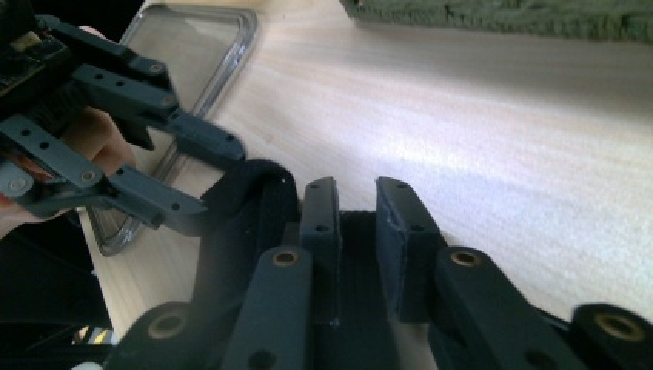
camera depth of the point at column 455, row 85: 0.128 m
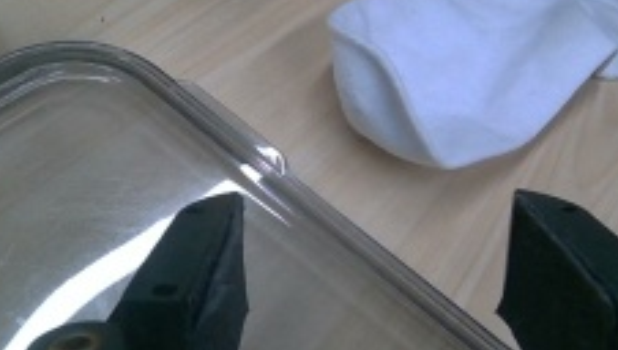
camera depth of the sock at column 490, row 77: 0.229 m
